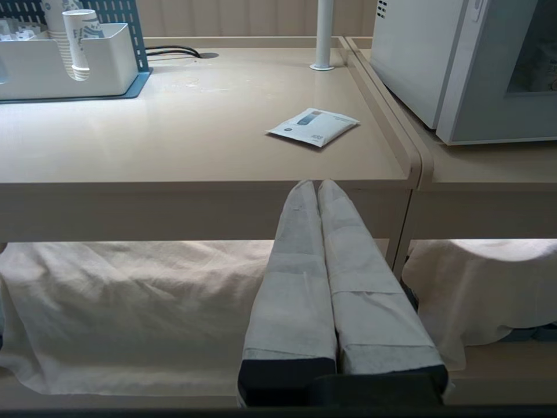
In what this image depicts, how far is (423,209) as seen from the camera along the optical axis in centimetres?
50.8

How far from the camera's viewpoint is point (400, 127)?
0.533 m

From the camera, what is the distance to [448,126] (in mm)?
515

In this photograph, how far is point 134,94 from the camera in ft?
2.375

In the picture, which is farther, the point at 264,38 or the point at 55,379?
the point at 264,38

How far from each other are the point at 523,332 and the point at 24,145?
1.028 m

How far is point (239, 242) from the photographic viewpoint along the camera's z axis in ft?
2.625

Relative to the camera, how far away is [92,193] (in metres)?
0.476

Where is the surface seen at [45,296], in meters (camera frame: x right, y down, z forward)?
(-0.480, 0.181, 0.775)

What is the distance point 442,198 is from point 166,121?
1.442 ft

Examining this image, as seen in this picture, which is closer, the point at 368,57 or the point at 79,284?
the point at 79,284

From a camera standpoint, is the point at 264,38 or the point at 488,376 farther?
the point at 264,38

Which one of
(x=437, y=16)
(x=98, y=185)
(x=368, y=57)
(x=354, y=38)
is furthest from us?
(x=354, y=38)

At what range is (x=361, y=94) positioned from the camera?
0.723 m

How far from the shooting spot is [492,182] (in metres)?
0.472

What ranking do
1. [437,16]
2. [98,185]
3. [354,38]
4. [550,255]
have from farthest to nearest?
[354,38]
[550,255]
[437,16]
[98,185]

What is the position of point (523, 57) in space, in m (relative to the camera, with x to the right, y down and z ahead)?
(0.306, -0.190, 0.469)

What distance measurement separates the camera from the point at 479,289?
748mm

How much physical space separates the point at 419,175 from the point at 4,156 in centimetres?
55.9

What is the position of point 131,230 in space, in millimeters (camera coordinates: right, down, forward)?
(-201, 29, 515)

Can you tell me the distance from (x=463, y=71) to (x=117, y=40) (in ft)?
1.925

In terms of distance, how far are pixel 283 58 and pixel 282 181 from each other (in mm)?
570

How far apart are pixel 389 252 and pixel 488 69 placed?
273mm
